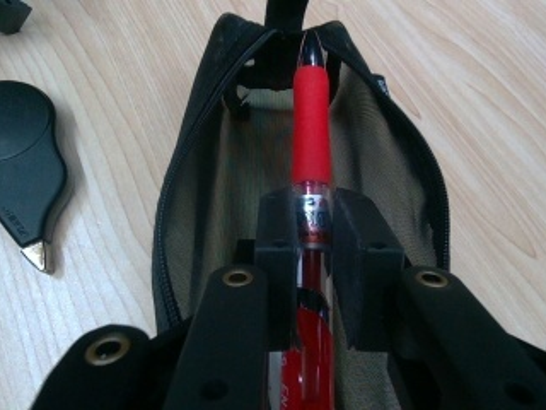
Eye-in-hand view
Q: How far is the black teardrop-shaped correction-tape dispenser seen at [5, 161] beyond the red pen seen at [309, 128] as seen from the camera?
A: around 3.9 centimeters
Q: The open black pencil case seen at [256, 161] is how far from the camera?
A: around 19.8 centimeters
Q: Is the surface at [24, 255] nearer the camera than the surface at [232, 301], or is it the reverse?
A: the surface at [232, 301]
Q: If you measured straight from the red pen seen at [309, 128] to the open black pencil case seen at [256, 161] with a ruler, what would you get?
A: around 6.7 centimeters
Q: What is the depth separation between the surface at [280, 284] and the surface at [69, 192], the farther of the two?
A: around 10.1 centimeters
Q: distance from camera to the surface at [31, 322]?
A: around 15.9 centimeters
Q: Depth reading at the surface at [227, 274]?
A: around 7.7 centimeters
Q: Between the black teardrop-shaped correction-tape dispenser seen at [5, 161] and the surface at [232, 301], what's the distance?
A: around 16.3 centimeters
